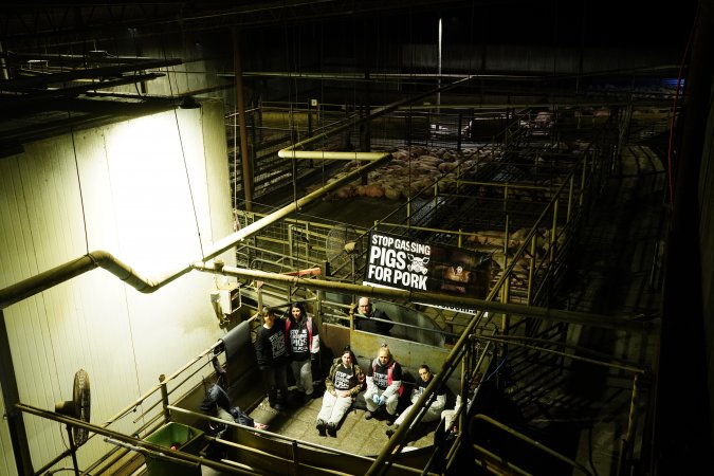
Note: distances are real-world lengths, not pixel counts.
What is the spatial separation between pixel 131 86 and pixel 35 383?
14336 mm

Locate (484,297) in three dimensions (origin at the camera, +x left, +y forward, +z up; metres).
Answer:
(-1.75, 8.14, -0.81)

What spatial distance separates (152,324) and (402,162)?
1602cm

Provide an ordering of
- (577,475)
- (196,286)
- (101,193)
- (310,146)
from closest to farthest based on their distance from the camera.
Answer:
(577,475), (101,193), (196,286), (310,146)

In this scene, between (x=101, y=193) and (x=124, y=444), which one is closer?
(x=124, y=444)

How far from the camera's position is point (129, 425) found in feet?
34.4

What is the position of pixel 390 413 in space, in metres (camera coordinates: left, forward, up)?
(-0.63, 11.17, -3.28)

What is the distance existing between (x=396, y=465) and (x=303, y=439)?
148 inches

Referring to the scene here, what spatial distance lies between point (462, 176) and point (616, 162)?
5533 mm

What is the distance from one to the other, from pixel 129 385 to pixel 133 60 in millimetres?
6355

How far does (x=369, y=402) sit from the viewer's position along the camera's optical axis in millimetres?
11430

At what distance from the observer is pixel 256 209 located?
21.5 metres

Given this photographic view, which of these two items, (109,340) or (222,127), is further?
(222,127)

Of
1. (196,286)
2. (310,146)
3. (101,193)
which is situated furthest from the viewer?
(310,146)

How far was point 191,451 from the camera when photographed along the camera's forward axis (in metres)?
9.52

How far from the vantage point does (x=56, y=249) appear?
9.01 metres

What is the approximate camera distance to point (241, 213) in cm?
1616

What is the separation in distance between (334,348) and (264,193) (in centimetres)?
1177

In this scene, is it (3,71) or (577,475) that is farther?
(3,71)

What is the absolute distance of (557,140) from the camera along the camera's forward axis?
19609 millimetres

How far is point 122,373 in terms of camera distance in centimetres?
1030

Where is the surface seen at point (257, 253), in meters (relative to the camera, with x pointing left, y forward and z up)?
(2.78, 16.70, -0.43)

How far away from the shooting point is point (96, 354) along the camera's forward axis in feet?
32.2
